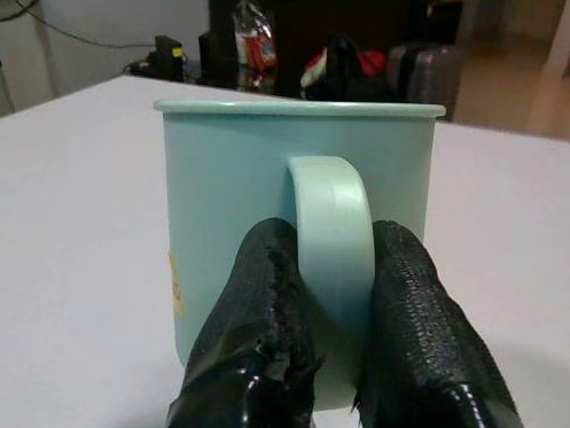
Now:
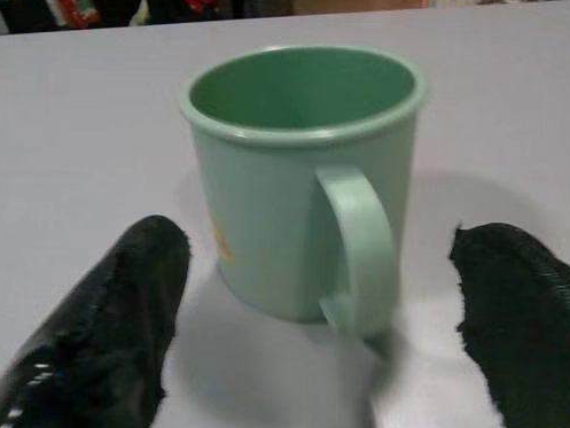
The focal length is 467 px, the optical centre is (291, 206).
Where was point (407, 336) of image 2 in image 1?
out of view
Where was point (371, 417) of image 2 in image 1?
out of view
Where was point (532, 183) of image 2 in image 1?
out of view
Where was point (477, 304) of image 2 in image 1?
on the gripper
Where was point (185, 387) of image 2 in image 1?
out of view
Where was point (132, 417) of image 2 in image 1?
on the gripper
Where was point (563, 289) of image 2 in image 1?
on the gripper
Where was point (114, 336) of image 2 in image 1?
on the gripper
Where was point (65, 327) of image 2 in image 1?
on the gripper
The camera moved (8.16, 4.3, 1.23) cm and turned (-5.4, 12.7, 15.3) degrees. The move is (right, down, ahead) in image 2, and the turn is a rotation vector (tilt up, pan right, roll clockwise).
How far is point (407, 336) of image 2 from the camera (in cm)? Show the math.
In image 1: out of view, so can't triangulate
Depth by eye ≈ 16.9 cm
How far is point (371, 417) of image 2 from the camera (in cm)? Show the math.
In image 1: out of view, so can't triangulate
Depth by eye ≈ 14.6 cm
